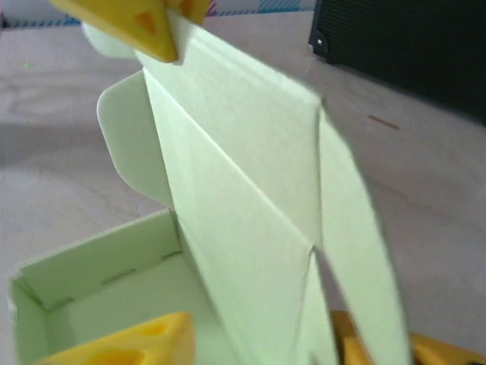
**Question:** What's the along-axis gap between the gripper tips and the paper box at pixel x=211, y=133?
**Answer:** ~35 mm

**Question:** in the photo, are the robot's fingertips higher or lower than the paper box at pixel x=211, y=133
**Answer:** Lower

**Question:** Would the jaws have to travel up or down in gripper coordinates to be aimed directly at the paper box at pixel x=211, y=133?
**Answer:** Up

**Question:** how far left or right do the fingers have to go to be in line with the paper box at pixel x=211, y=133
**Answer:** Left by 14 mm

